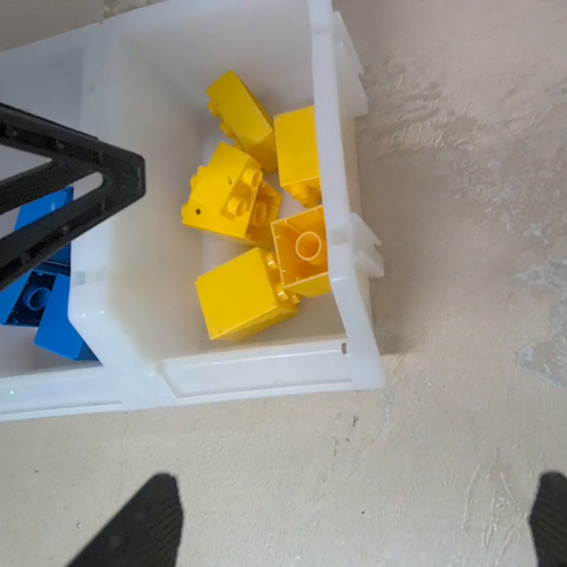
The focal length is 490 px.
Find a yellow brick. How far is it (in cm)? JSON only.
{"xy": [246, 300], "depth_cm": 24.4}
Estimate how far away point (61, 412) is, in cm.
25.7
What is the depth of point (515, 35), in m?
0.275
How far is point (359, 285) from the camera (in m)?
0.195
